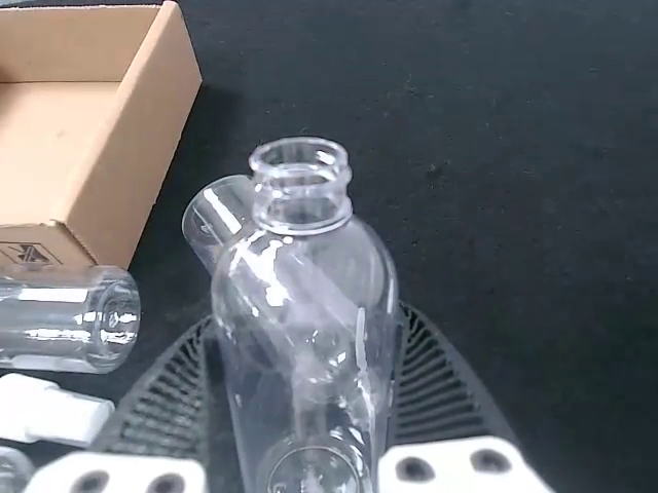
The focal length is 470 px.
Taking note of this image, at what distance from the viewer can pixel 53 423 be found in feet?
0.54

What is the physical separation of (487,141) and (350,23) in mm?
122

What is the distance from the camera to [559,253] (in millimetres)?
196

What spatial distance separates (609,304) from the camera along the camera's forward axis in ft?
0.60

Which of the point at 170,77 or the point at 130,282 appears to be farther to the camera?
the point at 170,77

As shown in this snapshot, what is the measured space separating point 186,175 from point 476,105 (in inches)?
6.06

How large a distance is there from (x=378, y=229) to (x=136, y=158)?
0.370 feet

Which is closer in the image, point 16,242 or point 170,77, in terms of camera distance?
point 16,242

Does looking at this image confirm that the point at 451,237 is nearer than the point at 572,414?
No

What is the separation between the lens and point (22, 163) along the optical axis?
0.25 metres

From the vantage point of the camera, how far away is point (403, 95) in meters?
0.25

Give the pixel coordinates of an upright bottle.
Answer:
(302, 297)

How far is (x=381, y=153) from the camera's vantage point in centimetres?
23.4

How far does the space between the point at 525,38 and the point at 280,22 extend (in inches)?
5.80

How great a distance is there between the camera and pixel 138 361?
7.45 inches

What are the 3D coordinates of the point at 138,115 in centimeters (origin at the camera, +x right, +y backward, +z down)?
(-8.2, -20.8, -5.5)

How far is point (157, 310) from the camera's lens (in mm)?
200

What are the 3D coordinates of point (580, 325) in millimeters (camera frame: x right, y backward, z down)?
(98, -180, 33)
